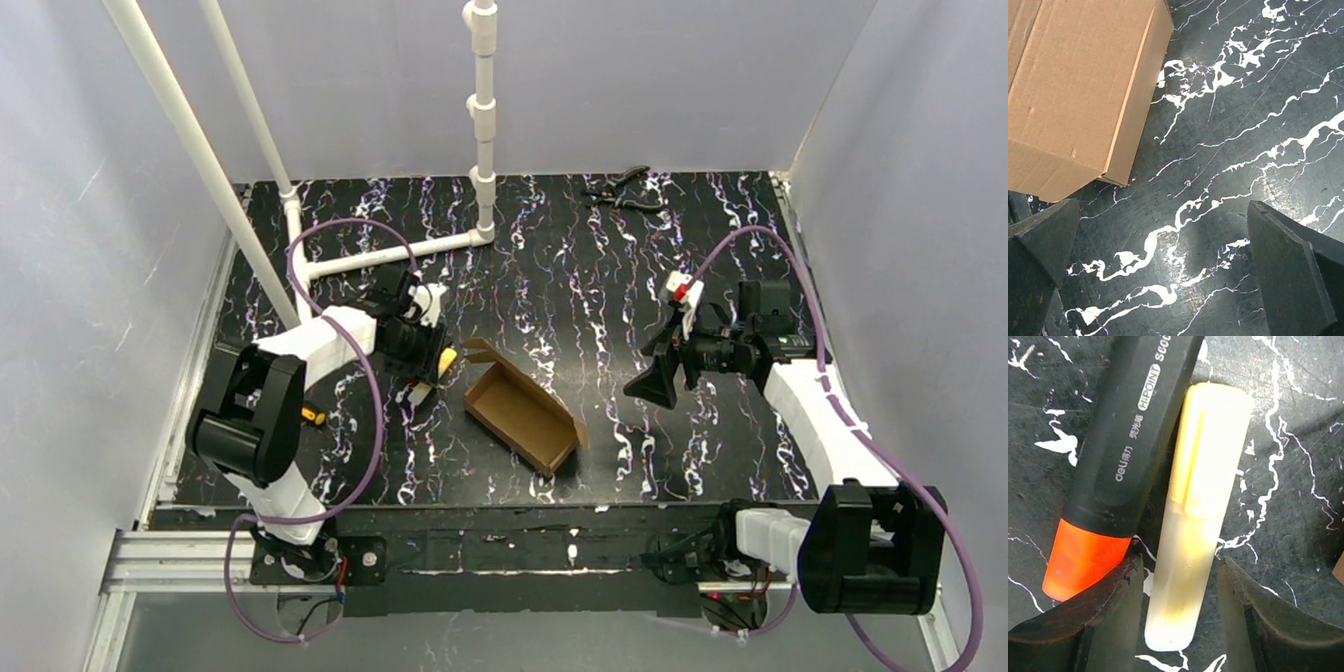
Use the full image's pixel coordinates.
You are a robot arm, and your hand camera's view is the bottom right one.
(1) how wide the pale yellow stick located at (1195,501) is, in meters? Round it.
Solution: ~0.02 m
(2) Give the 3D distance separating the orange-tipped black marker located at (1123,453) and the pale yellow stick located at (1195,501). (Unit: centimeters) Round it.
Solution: ~3 cm
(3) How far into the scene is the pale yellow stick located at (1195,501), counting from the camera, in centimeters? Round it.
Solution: ~12 cm
